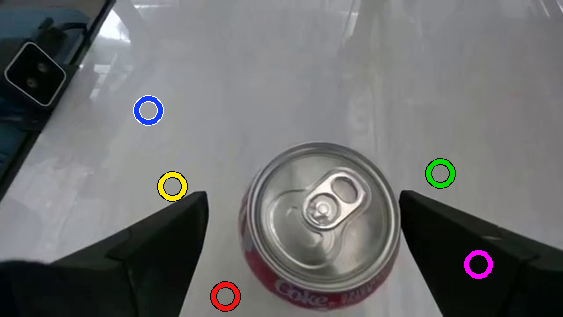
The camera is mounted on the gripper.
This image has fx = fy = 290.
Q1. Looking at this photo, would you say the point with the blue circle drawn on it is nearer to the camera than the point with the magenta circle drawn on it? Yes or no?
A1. No

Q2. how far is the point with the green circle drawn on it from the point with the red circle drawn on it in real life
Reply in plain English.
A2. I get 198 millimetres.

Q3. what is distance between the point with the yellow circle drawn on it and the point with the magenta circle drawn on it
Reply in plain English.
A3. My estimate is 224 millimetres.

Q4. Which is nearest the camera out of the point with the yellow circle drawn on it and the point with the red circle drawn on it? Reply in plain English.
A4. Looks like the point with the red circle drawn on it.

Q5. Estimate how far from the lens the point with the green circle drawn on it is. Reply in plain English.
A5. About 239 millimetres from the camera.

